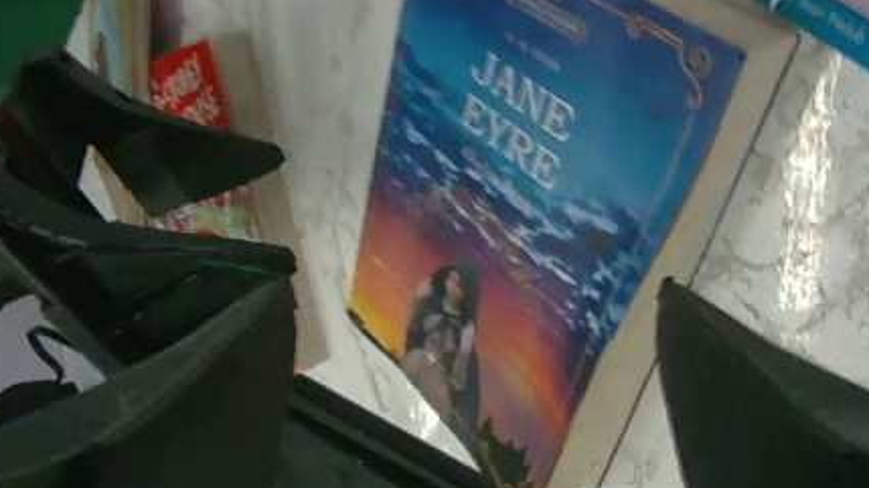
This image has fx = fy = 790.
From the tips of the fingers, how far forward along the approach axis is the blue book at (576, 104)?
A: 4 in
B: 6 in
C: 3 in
A: 4 in

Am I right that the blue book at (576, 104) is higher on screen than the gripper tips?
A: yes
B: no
A: yes

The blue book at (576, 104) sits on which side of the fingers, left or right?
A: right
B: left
A: right

